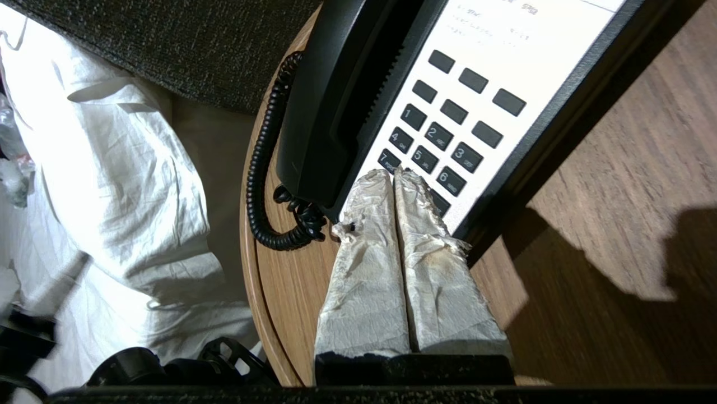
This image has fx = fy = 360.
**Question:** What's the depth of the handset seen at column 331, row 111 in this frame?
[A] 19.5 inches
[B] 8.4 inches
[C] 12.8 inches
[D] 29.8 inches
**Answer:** B

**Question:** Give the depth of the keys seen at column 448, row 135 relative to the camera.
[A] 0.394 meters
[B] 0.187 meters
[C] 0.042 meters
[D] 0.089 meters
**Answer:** B

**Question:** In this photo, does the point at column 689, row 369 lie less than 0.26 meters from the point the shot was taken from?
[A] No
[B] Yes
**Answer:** B

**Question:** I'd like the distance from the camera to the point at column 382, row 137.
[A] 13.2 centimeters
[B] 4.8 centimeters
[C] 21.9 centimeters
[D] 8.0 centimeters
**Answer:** C

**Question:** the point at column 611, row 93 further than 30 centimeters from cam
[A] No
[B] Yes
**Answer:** A

